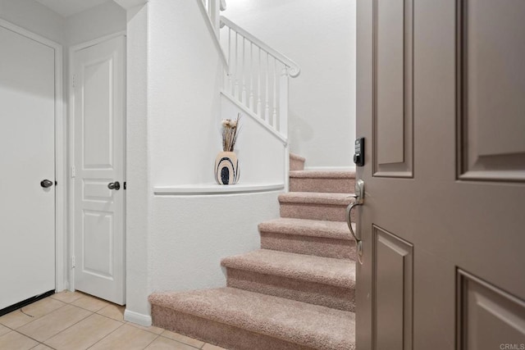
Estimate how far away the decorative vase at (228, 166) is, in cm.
208.4
